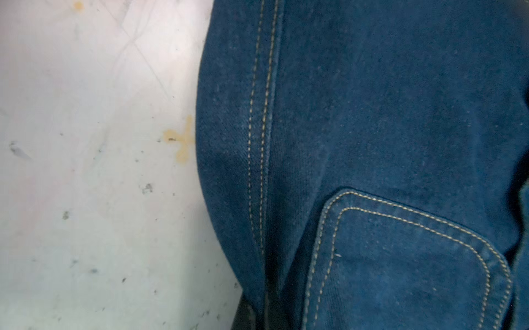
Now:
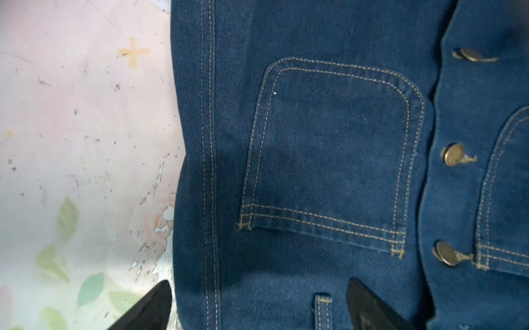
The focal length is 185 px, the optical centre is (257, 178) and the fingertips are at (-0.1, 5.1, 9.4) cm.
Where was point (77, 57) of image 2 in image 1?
[92, 125]
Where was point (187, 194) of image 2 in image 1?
out of view
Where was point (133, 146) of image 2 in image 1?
[153, 291]
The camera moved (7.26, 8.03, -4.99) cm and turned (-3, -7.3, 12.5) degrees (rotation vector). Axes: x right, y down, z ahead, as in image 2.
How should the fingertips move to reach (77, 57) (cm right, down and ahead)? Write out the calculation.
In image 1: (92, 125)
Lens distortion: small
Corrected for the turn = (92, 125) rotated by (3, 7.3, -12.5) degrees = (121, 152)
Parallax in y = 152 − 57 = 95 px
Pixels from centre = 152 − 178 = -26 px
Depth = (focal length × move down − pixels from centre × move ahead) ÷ parallax = (185 × 8.03 − (-26) × (-4.99)) ÷ 95 = (1485.55 − 129.74) ÷ 95 = 1355.81 ÷ 95 = 14.3 cm
Right of the camera ≈ -13.9 cm
Down from the camera ≈ -8.8 cm
Offset = (right, down, depth) − fingertips = (-13.9, -8.8, 14.3) − (-0.1, 5.1, 9.4) = (-13.8, -13.9, 4.9) cm
If I closed now, would that point be between the fingertips? no
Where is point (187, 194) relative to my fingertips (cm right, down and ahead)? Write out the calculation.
In image 1: out of view, so can't triangulate
Depth by eye ≈ 13.9 cm
Right of the camera ≈ -5.3 cm
Down from the camera ≈ 1.0 cm
Offset = (right, down, depth) − fingertips = (-5.3, 1.0, 13.9) − (-0.1, 5.1, 9.4) = (-5.2, -4.1, 4.5) cm
If I closed now, would that point be between the fingertips? no
